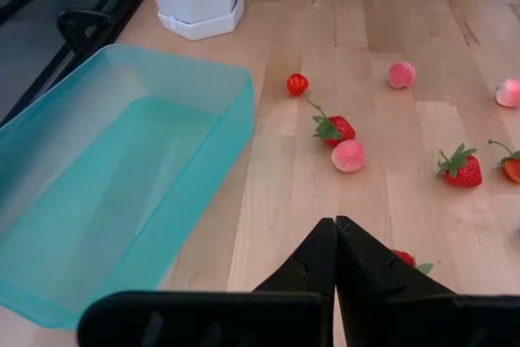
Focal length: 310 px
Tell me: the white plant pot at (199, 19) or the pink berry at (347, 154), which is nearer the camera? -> the pink berry
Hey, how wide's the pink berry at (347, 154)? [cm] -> 3.1 centimetres
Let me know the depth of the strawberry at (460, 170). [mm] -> 289 millimetres
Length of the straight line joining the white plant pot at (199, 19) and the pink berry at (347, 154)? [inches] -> 12.5 inches
